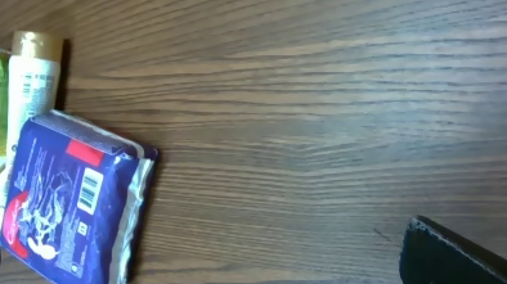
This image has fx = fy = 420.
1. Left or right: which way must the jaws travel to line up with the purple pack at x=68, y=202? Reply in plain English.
The purple pack at x=68, y=202 is positioned to the gripper's left.
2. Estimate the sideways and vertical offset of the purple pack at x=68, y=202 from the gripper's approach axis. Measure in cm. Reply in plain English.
In gripper coordinates, pointing the fingers straight at the purple pack at x=68, y=202 calls for a shift of 10.3 cm to the left and 15.2 cm down.
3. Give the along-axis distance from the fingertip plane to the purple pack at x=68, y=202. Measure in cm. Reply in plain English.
In the pointing direction, the distance still to close between the jaws and the purple pack at x=68, y=202 is 19.1 cm.
